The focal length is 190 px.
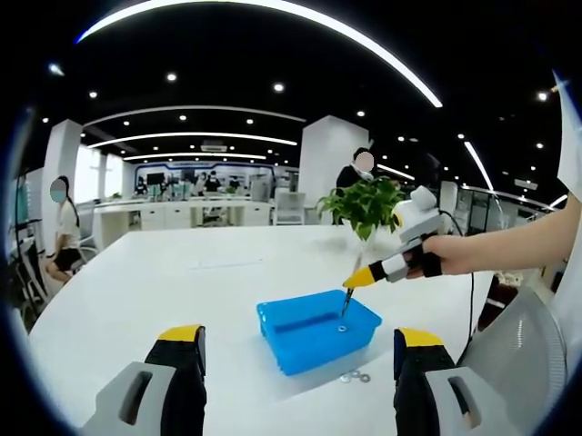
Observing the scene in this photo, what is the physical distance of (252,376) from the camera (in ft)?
0.654

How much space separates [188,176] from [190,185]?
27.3 centimetres

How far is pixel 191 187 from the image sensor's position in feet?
14.807

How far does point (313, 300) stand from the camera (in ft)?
1.089

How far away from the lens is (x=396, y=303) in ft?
1.329

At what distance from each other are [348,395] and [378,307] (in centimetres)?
24.7

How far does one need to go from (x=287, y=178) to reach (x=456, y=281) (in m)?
5.091

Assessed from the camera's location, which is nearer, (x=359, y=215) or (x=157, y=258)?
(x=157, y=258)

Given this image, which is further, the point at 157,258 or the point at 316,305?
the point at 157,258

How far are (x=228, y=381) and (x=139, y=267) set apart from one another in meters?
0.486

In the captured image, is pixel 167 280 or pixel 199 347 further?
pixel 167 280

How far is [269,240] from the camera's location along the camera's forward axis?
0.894 m

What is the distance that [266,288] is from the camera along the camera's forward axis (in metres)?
0.448

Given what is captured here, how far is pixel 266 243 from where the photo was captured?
2.703 ft

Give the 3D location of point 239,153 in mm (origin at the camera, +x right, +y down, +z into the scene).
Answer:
(-1713, -2320, 4732)

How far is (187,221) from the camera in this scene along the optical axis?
225.2cm

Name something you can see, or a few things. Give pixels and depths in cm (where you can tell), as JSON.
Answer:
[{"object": "worktop", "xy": [136, 291]}, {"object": "blue container", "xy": [314, 329], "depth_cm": 31.2}]

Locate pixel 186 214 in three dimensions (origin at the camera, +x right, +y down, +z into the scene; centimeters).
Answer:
(-154.1, -30.0, 223.3)
